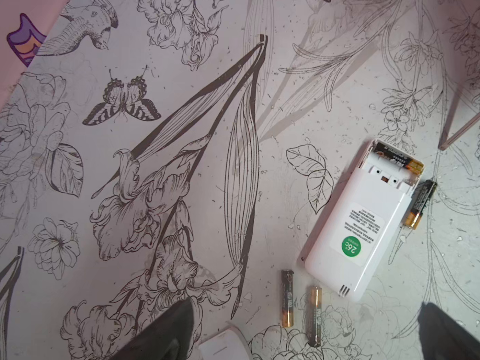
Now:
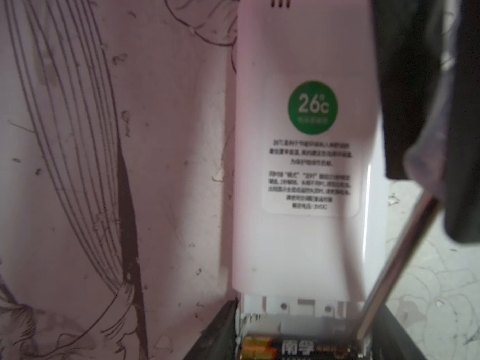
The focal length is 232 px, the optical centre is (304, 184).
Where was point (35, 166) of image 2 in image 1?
[219, 205]
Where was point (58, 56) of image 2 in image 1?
[241, 166]
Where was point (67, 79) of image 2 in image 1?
[242, 174]
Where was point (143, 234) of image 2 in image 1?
[253, 243]
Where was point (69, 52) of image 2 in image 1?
[246, 165]
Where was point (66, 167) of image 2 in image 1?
[231, 208]
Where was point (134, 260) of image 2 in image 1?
[246, 254]
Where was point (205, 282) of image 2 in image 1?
[273, 271]
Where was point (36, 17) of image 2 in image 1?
[238, 151]
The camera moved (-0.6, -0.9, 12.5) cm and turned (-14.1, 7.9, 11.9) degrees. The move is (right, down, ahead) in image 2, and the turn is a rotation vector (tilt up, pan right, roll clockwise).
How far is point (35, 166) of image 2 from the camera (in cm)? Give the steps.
In image 1: (219, 205)
Lens distortion: small
Without the rotation = (219, 205) rotated by (14.1, -7.9, -11.9) degrees = (181, 169)
Shift in x = 181 - 35 = 146 px
Pixels from centre = 181 - 304 = -123 px
Depth = (focal length * move right - pixels from centre * move ahead) / shift = (232 * (-0.6) - (-123) * 12.5) / 146 = (-139.2 - (-1537.5)) / 146 = 1398.3 / 146 = 9.6 cm
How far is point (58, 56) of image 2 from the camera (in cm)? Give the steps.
In image 1: (241, 166)
Lens distortion: small, but non-square pixels can throw off triangulation
Depth ~ 9.1 cm
